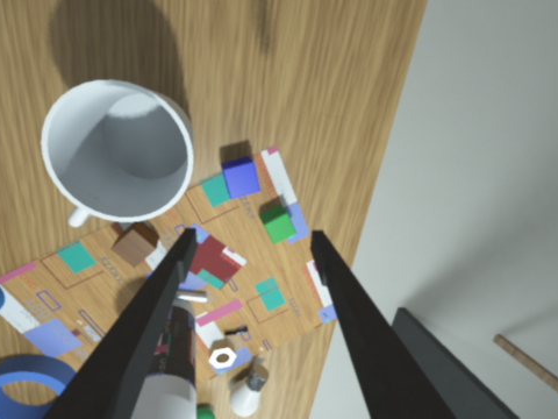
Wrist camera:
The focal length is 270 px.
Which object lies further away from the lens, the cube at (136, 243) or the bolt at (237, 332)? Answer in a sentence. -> Between the cube at (136, 243) and the bolt at (237, 332), the object deeper in the scene is the bolt.
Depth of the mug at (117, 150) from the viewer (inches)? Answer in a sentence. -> Seen from the camera, the mug at (117, 150) lies at a depth of 10.0in.
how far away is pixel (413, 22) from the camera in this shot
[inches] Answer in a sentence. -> Pixel (413, 22) appears at a camera distance of 11.9in.
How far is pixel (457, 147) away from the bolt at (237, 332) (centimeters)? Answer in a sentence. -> In the real scene, pixel (457, 147) and the bolt at (237, 332) are separated by 139.0cm, point to point.
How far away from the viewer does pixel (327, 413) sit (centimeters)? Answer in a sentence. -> The camera sees pixel (327, 413) at a depth of 183.0cm.
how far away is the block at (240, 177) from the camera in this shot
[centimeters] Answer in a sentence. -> Along the camera's viewing axis, the block at (240, 177) is 27.0cm out.
